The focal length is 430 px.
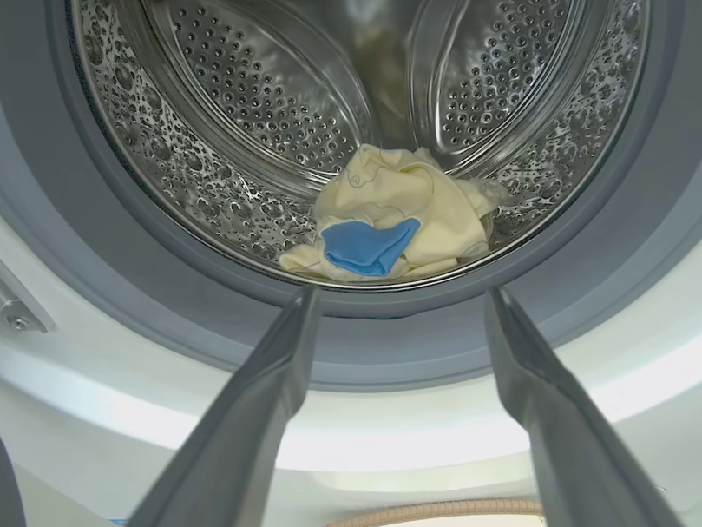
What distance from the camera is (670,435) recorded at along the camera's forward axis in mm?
294

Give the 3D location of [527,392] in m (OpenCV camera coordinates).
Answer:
(0.034, 0.025, 0.080)

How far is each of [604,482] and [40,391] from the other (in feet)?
1.005

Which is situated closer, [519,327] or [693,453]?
[519,327]

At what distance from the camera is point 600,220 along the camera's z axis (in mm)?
227

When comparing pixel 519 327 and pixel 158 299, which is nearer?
pixel 519 327

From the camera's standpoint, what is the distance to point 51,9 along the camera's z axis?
184mm

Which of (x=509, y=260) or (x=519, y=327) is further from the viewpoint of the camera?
(x=509, y=260)

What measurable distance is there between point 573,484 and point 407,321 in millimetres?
224

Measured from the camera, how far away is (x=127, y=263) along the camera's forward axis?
233 mm

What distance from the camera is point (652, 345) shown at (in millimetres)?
246

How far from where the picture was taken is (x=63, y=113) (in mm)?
205

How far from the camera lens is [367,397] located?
0.991 feet

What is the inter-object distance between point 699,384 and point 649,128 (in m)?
0.171

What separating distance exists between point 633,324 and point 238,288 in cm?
24.8

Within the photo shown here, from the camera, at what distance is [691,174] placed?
167 mm

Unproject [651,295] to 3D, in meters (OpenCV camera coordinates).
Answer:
(0.170, 0.019, 0.223)
